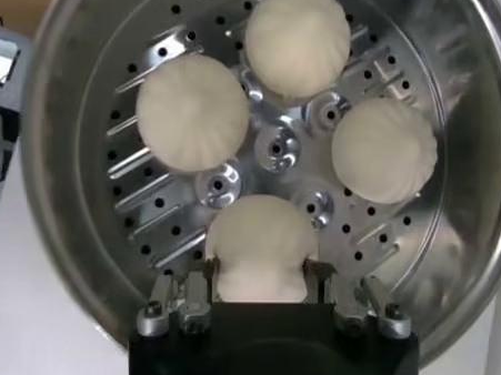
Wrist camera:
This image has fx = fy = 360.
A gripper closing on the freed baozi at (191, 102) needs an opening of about 7cm.
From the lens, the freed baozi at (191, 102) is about 22cm away.
